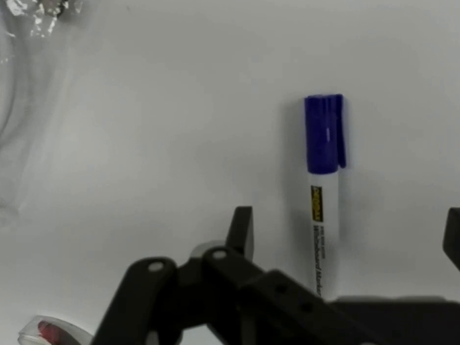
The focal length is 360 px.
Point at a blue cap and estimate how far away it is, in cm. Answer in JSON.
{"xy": [322, 105], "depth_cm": 16.9}
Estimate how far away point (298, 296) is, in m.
0.089
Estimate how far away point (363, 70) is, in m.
0.174
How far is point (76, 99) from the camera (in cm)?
19.1
